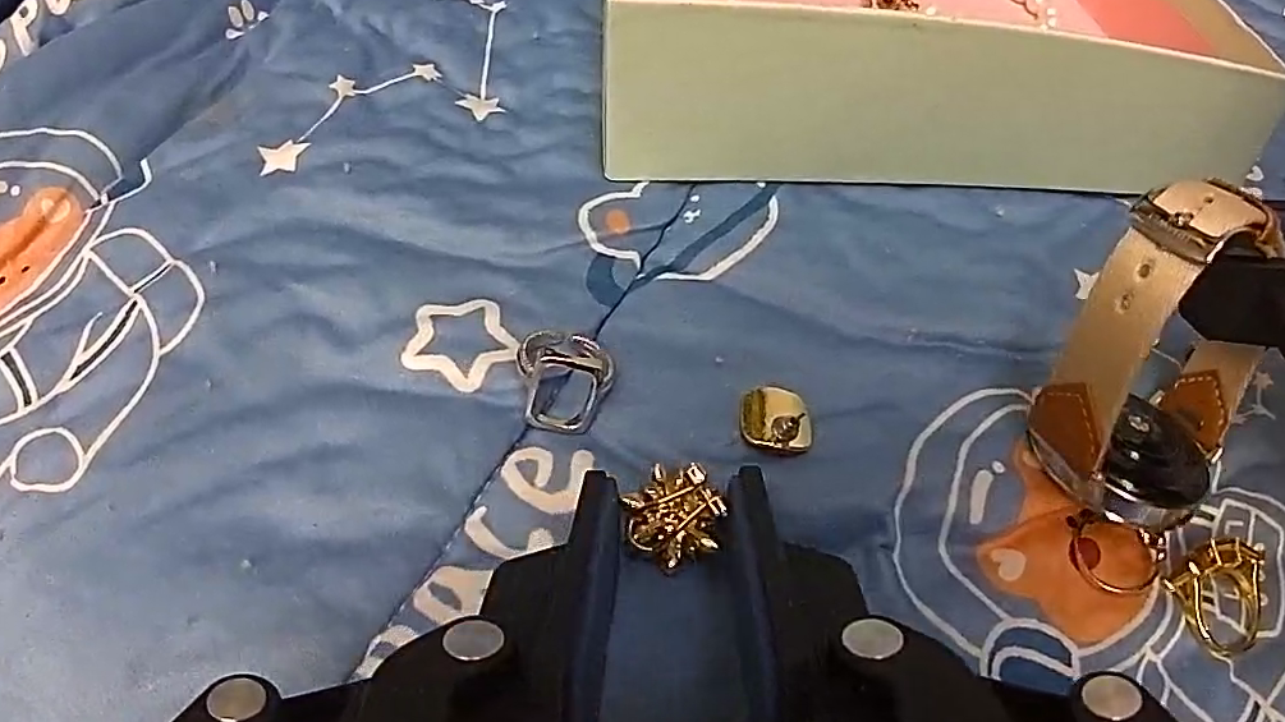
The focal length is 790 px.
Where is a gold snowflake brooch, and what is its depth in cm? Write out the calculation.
Location: (674, 516)
Edge pixels: (644, 481), (703, 558)
Apparent size = √((703 - 644)² + (558 - 481)²) = 97 px
True size ≈ 1.6 cm
Depth = focal length · true size / apparent size = 790 · 1.6 / 97 = 13.0 cm
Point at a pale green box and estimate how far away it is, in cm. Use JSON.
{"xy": [885, 118], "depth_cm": 17.7}
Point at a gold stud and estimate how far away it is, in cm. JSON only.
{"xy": [779, 421], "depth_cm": 14.1}
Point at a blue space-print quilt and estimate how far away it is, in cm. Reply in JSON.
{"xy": [169, 220], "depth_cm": 15.1}
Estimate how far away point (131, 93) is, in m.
0.171
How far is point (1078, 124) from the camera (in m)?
0.180
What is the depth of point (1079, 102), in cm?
17.5
